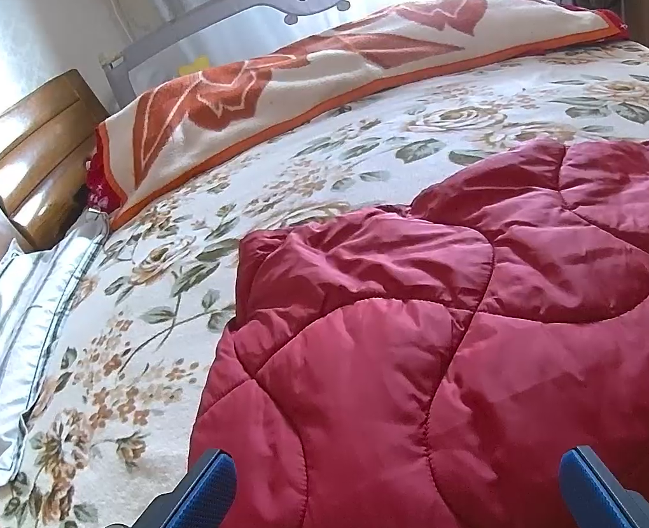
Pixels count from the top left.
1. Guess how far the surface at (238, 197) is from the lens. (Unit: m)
The surface at (238, 197) sits about 0.780 m away.
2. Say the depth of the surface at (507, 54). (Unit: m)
Looks like 0.953 m.
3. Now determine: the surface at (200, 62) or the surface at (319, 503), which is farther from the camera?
I'd go with the surface at (200, 62).
